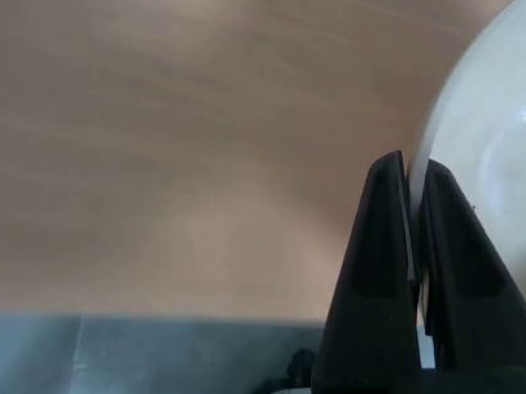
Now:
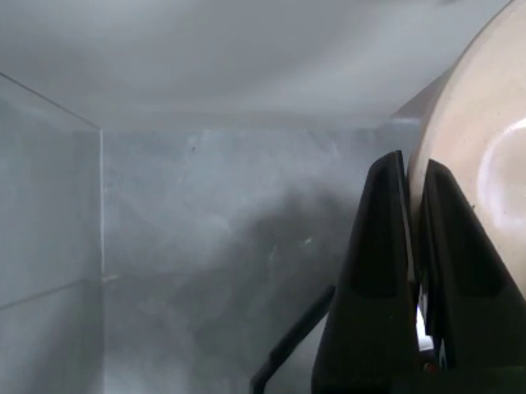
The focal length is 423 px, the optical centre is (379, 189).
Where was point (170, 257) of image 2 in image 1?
[134, 351]
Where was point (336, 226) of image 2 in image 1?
[281, 335]
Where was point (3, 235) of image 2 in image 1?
[10, 353]
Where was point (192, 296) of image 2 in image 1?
[147, 386]
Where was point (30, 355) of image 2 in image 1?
out of view
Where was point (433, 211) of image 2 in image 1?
on the gripper
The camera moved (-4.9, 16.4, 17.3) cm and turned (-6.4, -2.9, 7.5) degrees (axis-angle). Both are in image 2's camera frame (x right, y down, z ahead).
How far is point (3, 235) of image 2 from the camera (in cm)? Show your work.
In image 1: (10, 353)
Lens distortion: too large to triangulate
Depth: about 41.3 cm
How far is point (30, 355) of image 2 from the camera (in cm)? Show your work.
In image 1: out of view, so can't triangulate
Depth: about 45.1 cm
